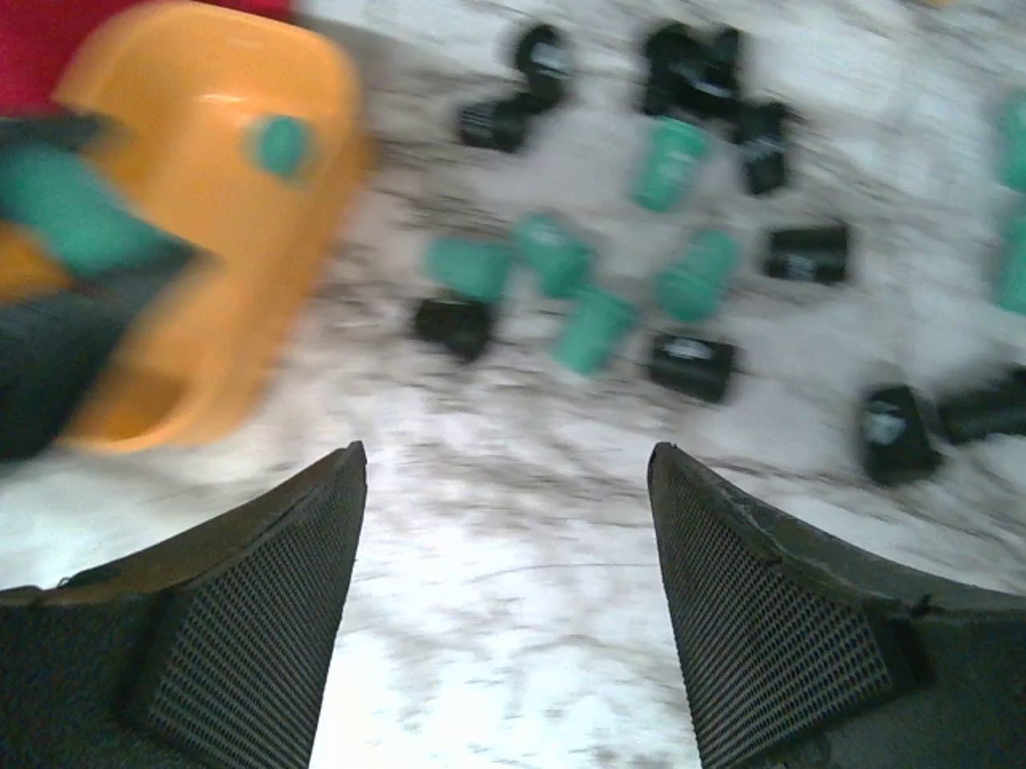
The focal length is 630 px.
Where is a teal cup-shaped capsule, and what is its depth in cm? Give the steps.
Location: (678, 151)
Edge pixels: (655, 211), (686, 123)
Size in the image = sqrt((686 - 655)**2 + (211 - 123)**2) = 93 px
Real size ~ 4.6 cm
Depth = focal length * real size / size in the image = 630 * 4.6 / 93 = 31.2 cm
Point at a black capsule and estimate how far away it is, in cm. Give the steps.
Location: (810, 255)
Edge pixels: (807, 228), (807, 281)
Size in the image = 281 - 228 = 53 px
Real size ~ 2.6 cm
Depth = focal length * real size / size in the image = 630 * 2.6 / 53 = 30.9 cm
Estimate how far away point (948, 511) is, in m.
0.298
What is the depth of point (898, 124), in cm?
34.7
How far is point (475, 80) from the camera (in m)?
0.392
